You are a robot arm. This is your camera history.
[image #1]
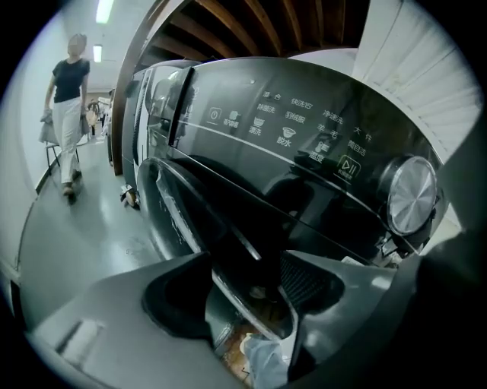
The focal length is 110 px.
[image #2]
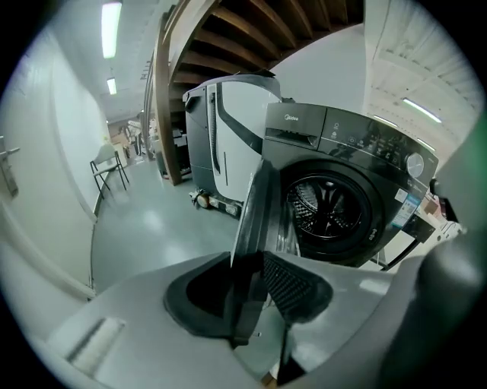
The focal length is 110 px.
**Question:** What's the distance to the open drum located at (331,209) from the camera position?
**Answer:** Relative to the camera, the open drum located at (331,209) sits at a depth of 72.1cm.

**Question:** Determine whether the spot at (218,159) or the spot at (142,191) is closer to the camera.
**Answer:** Of the spot at (218,159) and the spot at (142,191), nearest the camera position is the spot at (218,159).

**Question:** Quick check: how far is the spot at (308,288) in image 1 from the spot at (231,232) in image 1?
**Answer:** Between the spot at (308,288) in image 1 and the spot at (231,232) in image 1, the distance is 6.5cm.

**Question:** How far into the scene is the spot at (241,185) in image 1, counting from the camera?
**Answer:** The camera is separated from the spot at (241,185) in image 1 by 11.3cm.

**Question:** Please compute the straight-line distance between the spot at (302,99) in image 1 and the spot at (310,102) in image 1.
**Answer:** In the real scene, the spot at (302,99) in image 1 and the spot at (310,102) in image 1 are separated by 0.6cm, point to point.

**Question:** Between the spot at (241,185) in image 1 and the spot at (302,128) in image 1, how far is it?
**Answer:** The distance separating the spot at (302,128) in image 1 and the spot at (241,185) in image 1 is roughly 7.3cm.

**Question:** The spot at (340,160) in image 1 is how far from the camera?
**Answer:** The distance from the camera to the spot at (340,160) in image 1 is 6.9cm.

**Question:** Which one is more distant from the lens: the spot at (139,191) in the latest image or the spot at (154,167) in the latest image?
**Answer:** Of the spot at (139,191) in the latest image and the spot at (154,167) in the latest image, the more remote from the camera is the spot at (154,167) in the latest image.

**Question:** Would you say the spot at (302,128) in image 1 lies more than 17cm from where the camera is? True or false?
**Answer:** False.

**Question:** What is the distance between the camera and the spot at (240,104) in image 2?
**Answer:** The z-distance from the camera to the spot at (240,104) in image 2 is 52.0cm.

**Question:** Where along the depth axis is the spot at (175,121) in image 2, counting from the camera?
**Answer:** The spot at (175,121) in image 2 sits 131.8cm from the camera.

